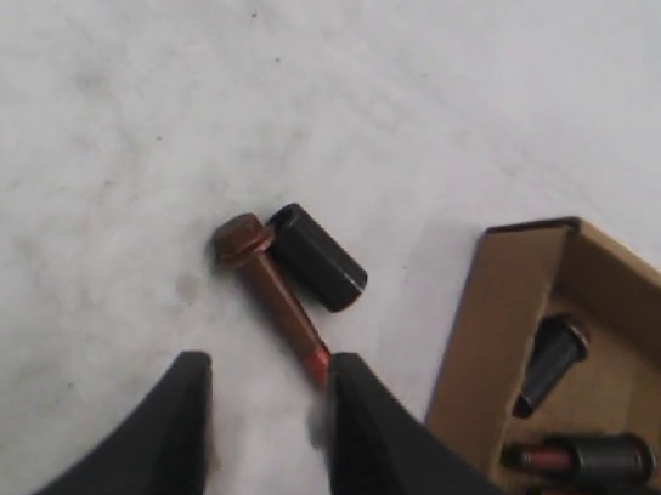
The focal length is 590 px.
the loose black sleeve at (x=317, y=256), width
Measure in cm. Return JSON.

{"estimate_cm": 1.7}

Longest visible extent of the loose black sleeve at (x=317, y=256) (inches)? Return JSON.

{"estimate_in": 1.4}

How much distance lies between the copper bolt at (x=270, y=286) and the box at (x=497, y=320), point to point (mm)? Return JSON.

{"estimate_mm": 83}

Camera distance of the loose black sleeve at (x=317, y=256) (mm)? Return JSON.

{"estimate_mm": 182}

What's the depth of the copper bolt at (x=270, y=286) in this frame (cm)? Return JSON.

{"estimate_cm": 17.8}

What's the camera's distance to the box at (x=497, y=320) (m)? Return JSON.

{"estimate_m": 0.205}

